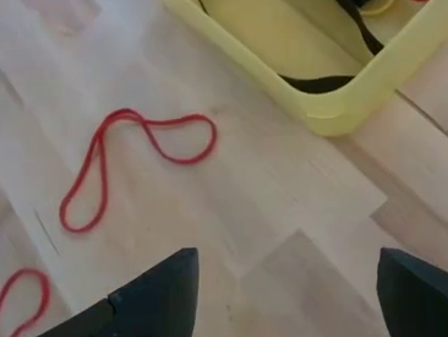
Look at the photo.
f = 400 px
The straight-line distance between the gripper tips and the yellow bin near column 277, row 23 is 18.6 centimeters.
